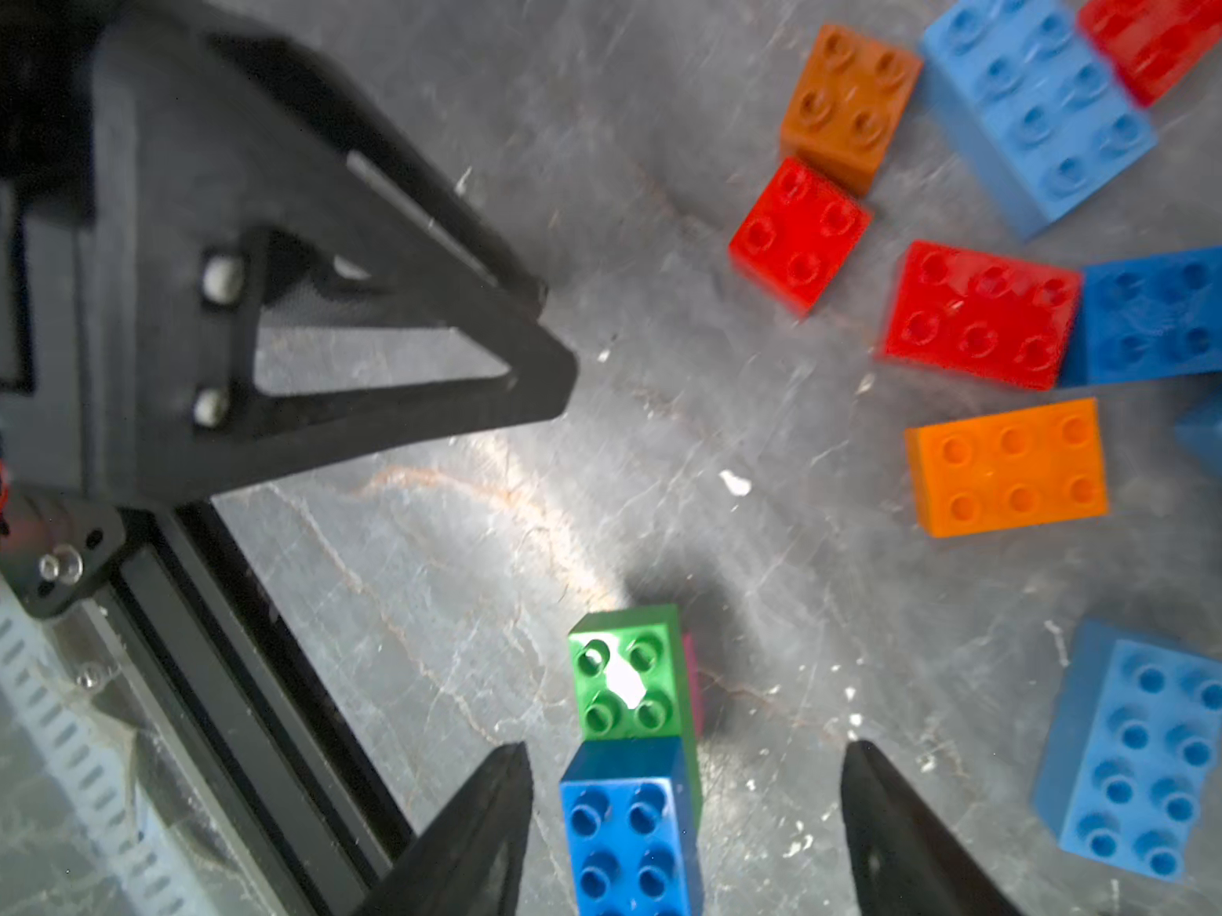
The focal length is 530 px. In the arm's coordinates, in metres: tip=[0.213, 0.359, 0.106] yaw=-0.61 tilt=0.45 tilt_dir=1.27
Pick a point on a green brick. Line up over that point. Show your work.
Green brick: at (622, 645)
Going straight down, the gripper lands at: (725, 609)
Error right in the picture ≈ -0.028 m
Error up in the picture ≈ 0.000 m
Picture right, in the arm's axes = (cos(yaw), sin(yaw)) = (cos(-0.61), sin(-0.61)) = (0.820, -0.573)
Picture up, in the arm's axes = (-sin(yaw), cos(yaw)) = (0.573, 0.820)
Move = error right × picture right + error up × picture up = -0.028 × (0.820, -0.573) + 0.000 × (0.573, 0.820) = (-0.023, 0.016) m
Goal = tip + move = (0.213, 0.359) + (-0.023, 0.016) = (0.190, 0.375) m
Length of the move = √((-0.023)² + 0.016²) = 0.028 m
Lined up before moving (within 0.02 m)? 0.028 ≥ 0.02, so no
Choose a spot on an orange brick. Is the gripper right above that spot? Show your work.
Orange brick: at (1004, 472)
Going straight down, the gripper lands at: (725, 609)
Error right in the picture ≈ 0.083 m
Error up in the picture ≈ 0.048 m
Picture right, in the arm's axes = (cos(yaw), sin(yaw)) = (cos(-0.61), sin(-0.61)) = (0.820, -0.573)
Picture up, in the arm's axes = (-sin(yaw), cos(yaw)) = (0.573, 0.820)
Move = error right × picture right + error up × picture up = 0.083 × (0.820, -0.573) + 0.048 × (0.573, 0.820) = (0.096, -0.008) m
Goal = tip + move = (0.213, 0.359) + (0.096, -0.008) = (0.309, 0.351) m
Length of the move = √(0.096² + (-0.008)²) = 0.096 m
Lined up (within 0.02 m)? 0.096 ≥ 0.02, so no
